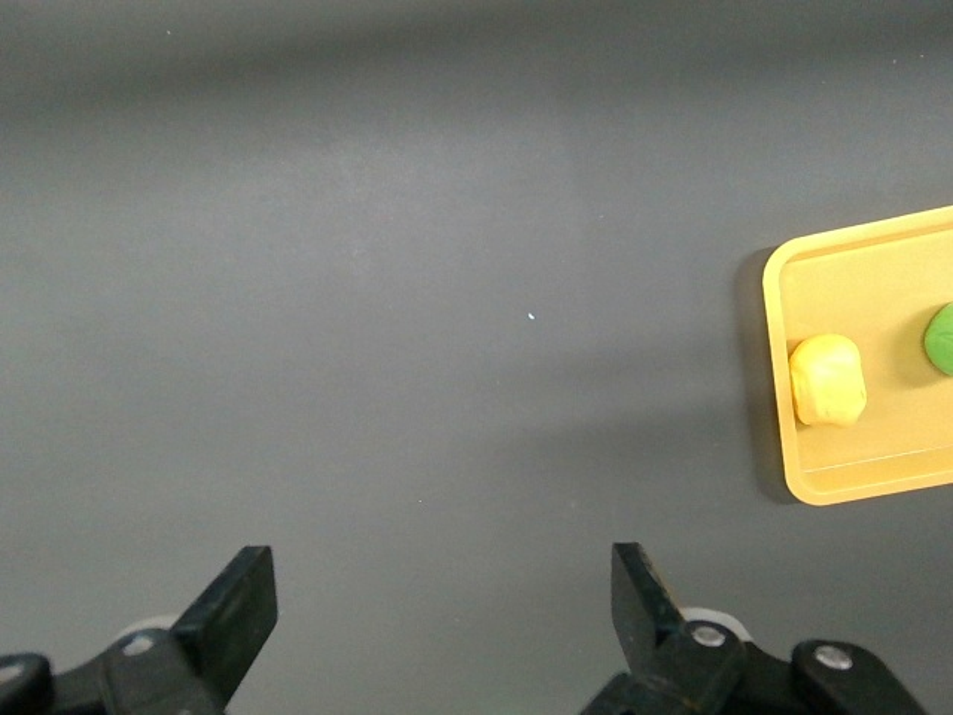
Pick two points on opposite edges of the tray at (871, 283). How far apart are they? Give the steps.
Physical span ~ 26.1 cm
Edges: (855, 227), (885, 493)
Span in the image = sqrt((885 - 855)**2 + (493 - 227)**2) = 268 px
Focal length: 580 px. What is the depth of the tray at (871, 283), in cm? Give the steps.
Distance from the camera = focal length * physical span / span in the image = 580 * 26.1 / 268 = 56.5 cm
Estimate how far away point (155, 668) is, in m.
0.10
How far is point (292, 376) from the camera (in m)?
0.59
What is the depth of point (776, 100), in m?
0.53
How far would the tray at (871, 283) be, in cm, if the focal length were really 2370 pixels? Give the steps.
Distance from the camera = focal length * physical span / span in the image = 2370 * 26.1 / 268 = 230.8 cm
